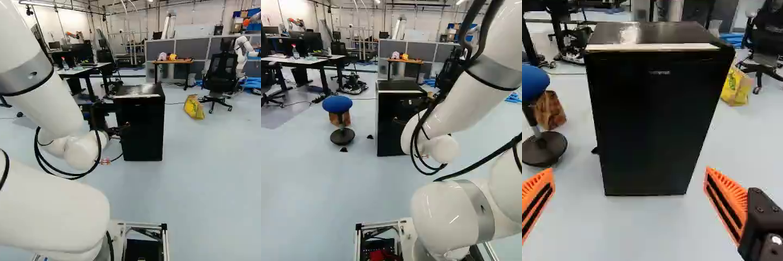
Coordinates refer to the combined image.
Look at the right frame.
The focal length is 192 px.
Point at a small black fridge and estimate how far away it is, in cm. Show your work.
Location: (656, 119)
Edge pixels: (591, 108), (715, 108)
Size in the image = 715 - 591 = 124 px
True size ≈ 44.8 cm
Depth = focal length · true size / size in the image = 192 · 44.8 / 124 = 69.4 cm
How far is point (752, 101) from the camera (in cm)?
178.3
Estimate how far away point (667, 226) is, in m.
0.934
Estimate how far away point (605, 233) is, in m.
0.908
